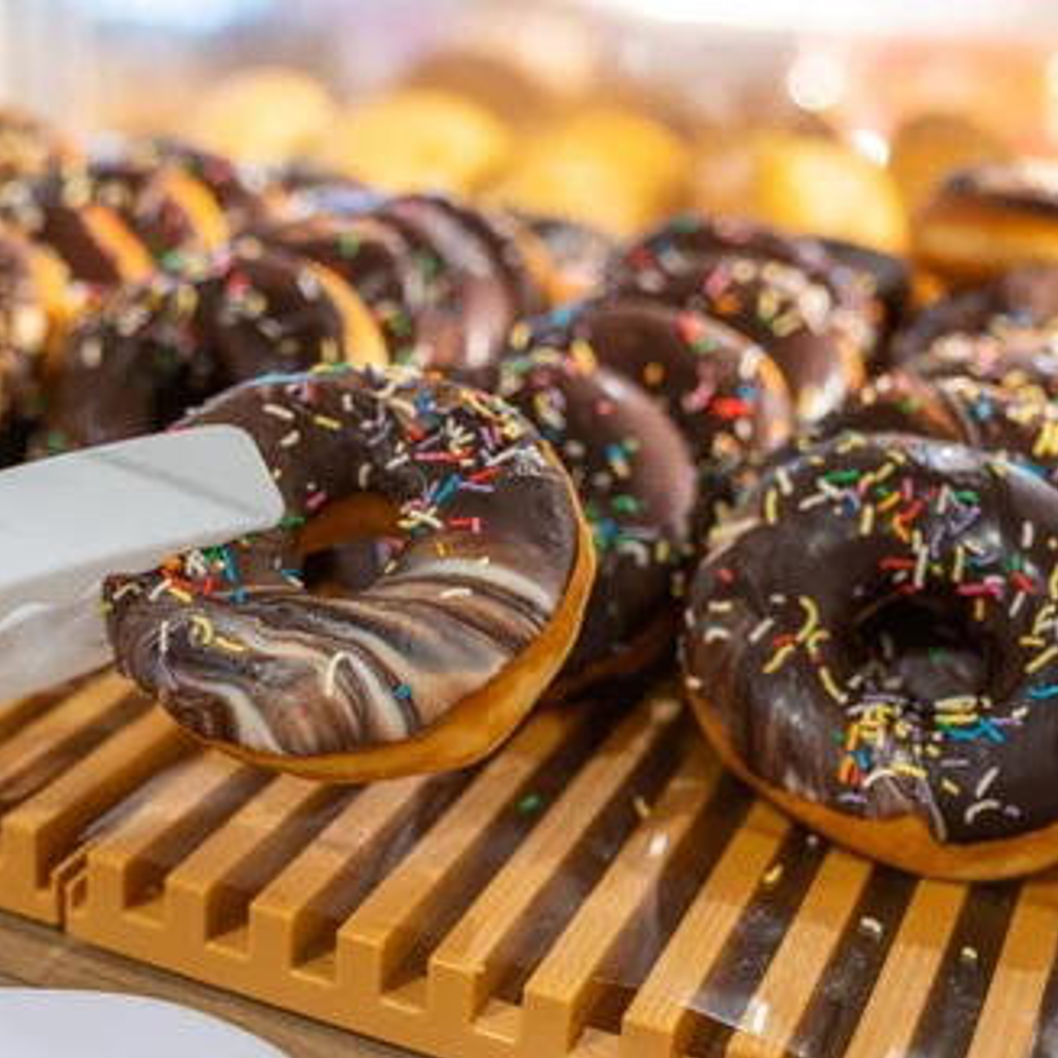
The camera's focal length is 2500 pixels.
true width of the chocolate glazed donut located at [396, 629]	9 centimetres.
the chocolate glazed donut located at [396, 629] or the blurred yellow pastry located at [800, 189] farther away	The blurred yellow pastry.
